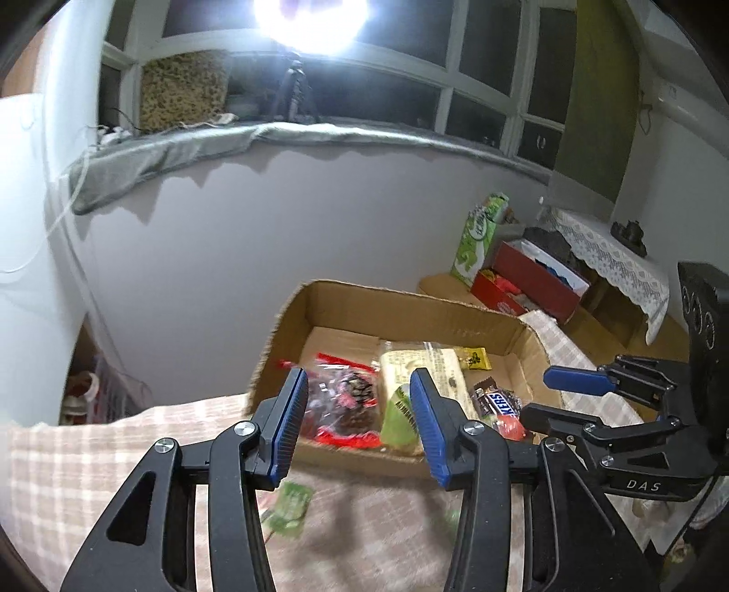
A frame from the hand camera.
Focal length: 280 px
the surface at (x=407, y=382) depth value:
223 millimeters
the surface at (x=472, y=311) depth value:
286 millimeters
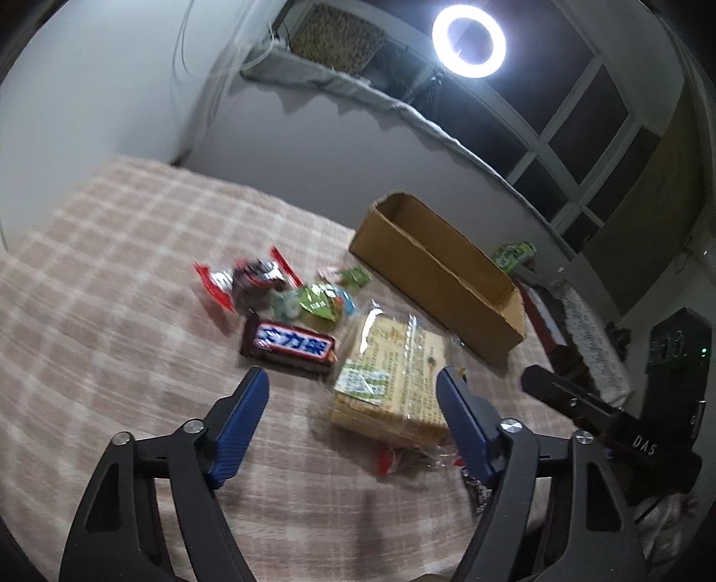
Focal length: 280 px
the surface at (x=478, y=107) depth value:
1165 millimeters
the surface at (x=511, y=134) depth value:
1276 millimeters
